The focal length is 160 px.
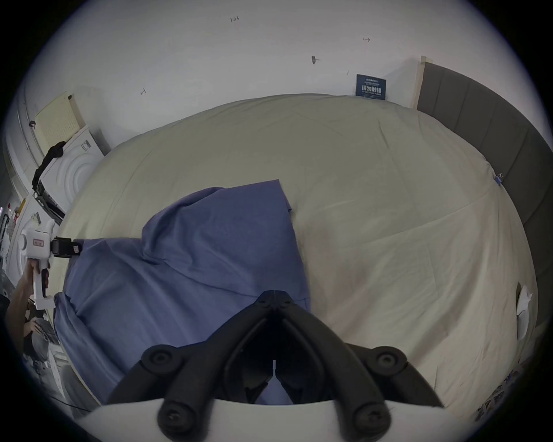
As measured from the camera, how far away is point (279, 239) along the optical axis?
17.5 centimetres

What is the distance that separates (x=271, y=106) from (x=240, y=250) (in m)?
0.552

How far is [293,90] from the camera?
64.2cm

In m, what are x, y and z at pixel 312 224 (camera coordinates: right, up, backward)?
(0.042, -0.004, -0.189)

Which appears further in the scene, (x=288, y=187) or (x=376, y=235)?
(x=288, y=187)

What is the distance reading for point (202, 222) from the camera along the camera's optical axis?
0.627 feet

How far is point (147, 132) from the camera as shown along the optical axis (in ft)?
2.268

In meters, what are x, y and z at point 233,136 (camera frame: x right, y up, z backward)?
(-0.106, 0.209, -0.358)

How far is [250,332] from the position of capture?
6.3cm

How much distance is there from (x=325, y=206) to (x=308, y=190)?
0.116 feet

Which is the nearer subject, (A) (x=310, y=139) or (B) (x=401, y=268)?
(B) (x=401, y=268)

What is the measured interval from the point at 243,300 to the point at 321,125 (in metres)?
0.397

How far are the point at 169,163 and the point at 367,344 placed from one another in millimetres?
484

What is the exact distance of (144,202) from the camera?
25.7 centimetres

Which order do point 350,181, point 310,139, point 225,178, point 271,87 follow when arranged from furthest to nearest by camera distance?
1. point 271,87
2. point 310,139
3. point 225,178
4. point 350,181

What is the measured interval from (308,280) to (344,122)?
1.297 feet

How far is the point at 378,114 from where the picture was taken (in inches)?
15.40

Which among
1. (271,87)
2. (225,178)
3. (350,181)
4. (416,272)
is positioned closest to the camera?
(416,272)

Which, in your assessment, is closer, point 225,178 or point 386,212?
point 386,212

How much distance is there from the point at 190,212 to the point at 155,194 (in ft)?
0.502

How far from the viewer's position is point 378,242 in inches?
6.51

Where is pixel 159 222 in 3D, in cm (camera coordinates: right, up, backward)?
(-16.1, -0.2, -18.9)

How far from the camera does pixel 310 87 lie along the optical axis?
62.6 cm
